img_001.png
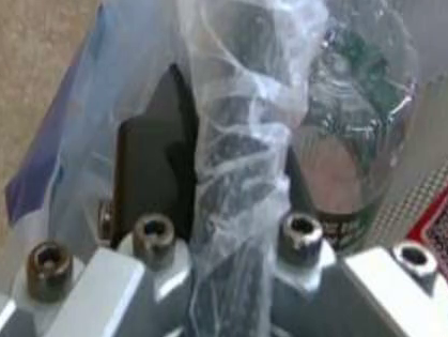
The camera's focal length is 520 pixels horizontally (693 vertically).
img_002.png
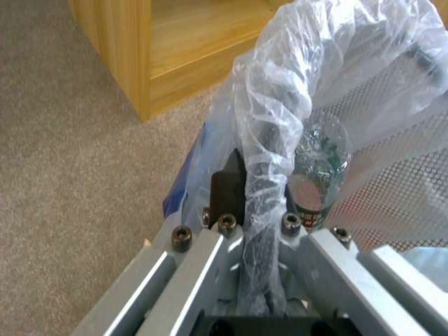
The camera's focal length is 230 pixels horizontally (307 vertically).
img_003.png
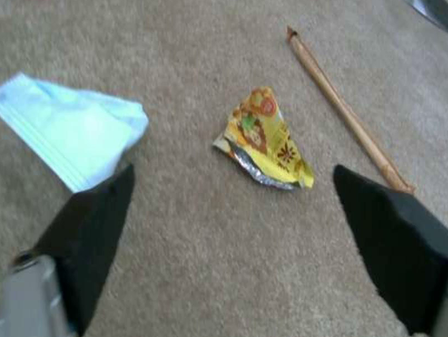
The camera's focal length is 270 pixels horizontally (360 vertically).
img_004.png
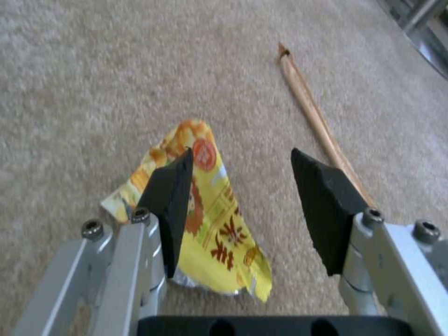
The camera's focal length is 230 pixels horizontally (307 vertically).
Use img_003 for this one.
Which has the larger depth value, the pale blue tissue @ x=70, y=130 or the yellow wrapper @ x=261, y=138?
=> The yellow wrapper
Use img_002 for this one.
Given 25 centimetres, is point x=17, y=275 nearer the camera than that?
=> Nope
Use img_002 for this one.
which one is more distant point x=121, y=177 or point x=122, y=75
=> Point x=122, y=75
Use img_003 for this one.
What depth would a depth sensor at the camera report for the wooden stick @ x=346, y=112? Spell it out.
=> Forty-two centimetres
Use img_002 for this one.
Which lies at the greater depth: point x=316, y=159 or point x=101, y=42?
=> Point x=101, y=42
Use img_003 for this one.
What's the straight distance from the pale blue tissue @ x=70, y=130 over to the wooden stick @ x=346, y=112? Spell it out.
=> Thirty-eight centimetres
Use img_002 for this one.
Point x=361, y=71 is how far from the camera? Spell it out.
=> Fifteen centimetres
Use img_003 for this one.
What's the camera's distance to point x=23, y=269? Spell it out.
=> Seven centimetres
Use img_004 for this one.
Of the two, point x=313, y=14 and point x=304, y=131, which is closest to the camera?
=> Point x=304, y=131
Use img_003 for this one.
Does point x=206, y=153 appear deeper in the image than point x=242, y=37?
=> Nope
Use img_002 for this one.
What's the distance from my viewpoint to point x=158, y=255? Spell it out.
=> Eight centimetres
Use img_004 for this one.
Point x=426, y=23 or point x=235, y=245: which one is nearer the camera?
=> Point x=235, y=245
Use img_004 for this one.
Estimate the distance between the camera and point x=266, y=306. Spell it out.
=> Seventeen centimetres
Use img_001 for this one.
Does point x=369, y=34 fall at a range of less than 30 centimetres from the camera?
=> Yep
